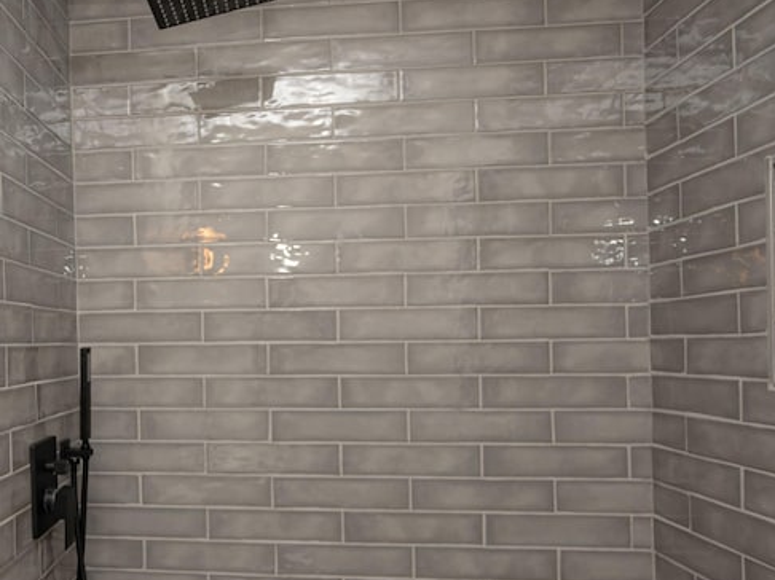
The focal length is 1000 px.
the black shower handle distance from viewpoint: 1.83 meters
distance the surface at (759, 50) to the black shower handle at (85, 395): 1.30 meters
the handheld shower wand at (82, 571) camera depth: 1.83 meters
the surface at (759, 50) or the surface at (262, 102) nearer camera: the surface at (759, 50)
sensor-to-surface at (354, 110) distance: 1.89 meters
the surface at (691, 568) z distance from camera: 1.75 meters
